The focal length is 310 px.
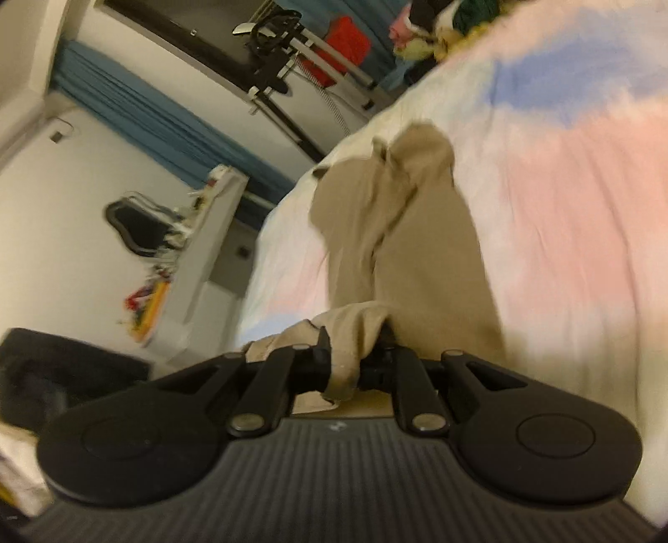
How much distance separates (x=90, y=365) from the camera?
3.184ft

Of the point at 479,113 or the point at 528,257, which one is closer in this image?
the point at 528,257

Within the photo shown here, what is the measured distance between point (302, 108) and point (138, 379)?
66.92 inches

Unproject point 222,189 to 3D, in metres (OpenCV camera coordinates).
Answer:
(-0.760, -0.474, 1.870)

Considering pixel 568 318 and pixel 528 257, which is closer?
pixel 568 318

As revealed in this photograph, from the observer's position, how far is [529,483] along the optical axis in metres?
0.04

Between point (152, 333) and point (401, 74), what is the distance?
60.86 inches

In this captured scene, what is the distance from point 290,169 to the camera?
2173 millimetres

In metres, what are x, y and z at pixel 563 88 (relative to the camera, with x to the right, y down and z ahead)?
(0.307, -0.239, 0.292)

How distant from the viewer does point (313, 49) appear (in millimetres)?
1043

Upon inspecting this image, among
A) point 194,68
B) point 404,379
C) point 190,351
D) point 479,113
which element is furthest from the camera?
point 194,68

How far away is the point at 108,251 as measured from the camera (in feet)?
4.98

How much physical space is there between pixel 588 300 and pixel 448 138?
334 millimetres

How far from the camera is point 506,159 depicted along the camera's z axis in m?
0.34

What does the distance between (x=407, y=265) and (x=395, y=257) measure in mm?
22

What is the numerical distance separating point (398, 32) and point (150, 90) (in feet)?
5.38

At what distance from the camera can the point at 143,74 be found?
4.933ft

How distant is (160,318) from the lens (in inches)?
45.85

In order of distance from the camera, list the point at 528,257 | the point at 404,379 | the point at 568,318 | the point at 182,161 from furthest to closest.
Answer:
the point at 182,161 > the point at 528,257 > the point at 568,318 > the point at 404,379

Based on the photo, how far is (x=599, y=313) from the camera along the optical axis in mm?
184

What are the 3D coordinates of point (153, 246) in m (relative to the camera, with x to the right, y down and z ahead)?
(-1.158, -0.100, 1.675)

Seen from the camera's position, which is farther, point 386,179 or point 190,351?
point 190,351

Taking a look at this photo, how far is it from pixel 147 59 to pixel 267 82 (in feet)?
3.10
